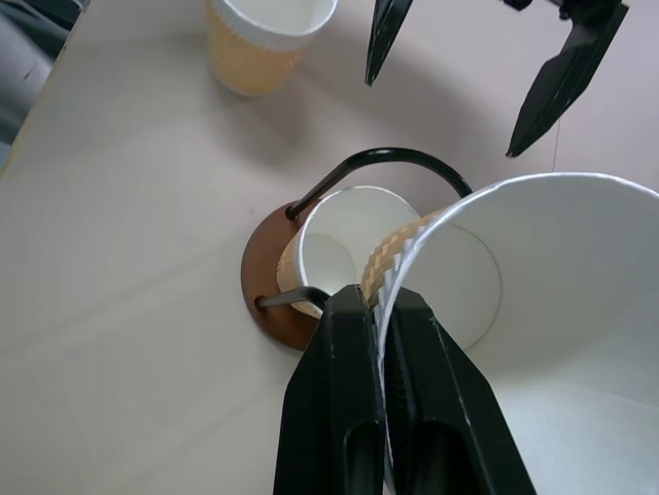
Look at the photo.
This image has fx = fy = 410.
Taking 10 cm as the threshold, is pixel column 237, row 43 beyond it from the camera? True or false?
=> True.
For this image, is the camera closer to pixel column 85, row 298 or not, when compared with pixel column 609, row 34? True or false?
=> False.
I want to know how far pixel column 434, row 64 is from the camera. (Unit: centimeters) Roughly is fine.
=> Approximately 39 cm.
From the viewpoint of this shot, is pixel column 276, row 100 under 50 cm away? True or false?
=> True.
